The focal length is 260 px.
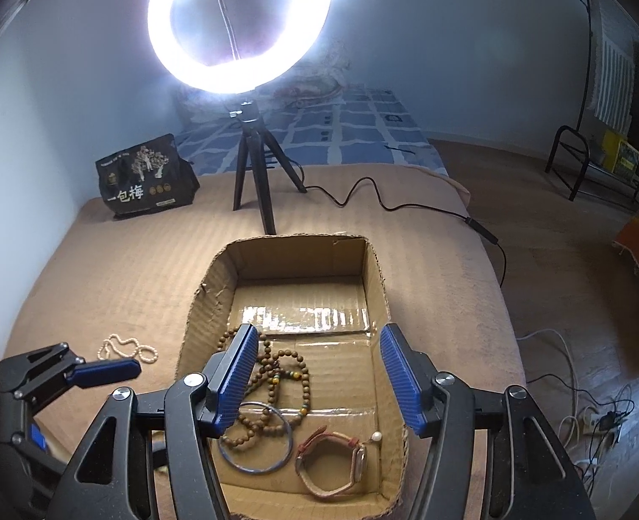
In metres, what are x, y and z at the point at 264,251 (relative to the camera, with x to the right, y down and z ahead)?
(-0.061, -0.010, 0.286)

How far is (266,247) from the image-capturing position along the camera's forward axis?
0.283 metres

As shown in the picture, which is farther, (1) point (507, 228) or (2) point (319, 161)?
(1) point (507, 228)

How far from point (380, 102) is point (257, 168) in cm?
92.0

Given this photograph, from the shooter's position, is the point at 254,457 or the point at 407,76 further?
the point at 407,76

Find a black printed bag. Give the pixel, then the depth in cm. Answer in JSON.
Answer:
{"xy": [147, 177], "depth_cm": 42.8}

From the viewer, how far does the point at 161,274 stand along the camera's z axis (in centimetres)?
34.6

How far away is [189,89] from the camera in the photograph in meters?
0.844

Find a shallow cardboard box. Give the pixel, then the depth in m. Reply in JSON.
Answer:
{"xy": [376, 278], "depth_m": 0.240}

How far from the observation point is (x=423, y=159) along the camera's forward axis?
54.4cm

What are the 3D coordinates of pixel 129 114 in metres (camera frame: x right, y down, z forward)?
(-0.700, -0.538, 0.656)

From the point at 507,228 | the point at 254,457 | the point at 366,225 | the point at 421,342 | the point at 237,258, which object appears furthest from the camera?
the point at 507,228

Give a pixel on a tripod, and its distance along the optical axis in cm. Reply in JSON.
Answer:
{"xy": [253, 157], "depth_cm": 33.5}

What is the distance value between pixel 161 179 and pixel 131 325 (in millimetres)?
294

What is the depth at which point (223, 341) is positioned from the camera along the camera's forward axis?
25.3cm

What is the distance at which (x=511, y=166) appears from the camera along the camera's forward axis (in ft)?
3.820

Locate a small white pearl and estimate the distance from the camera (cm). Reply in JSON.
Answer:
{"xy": [376, 436], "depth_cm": 17.7}

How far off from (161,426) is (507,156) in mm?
1894

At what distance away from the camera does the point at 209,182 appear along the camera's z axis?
1.716ft

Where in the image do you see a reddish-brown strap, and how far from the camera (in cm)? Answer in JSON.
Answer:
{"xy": [331, 467], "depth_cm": 16.7}

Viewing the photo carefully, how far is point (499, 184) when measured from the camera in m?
1.036

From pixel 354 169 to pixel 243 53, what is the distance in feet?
1.055
